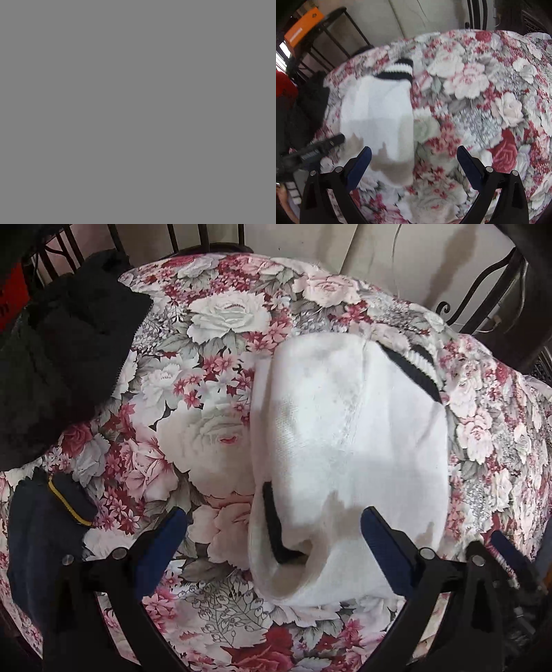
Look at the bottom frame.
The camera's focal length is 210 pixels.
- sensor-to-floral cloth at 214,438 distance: 18.2 cm.
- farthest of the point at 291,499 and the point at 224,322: The point at 224,322.
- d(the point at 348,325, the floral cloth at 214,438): 19.4 cm.
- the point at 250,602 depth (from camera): 14.7 cm.
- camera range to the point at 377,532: 9.0 cm.
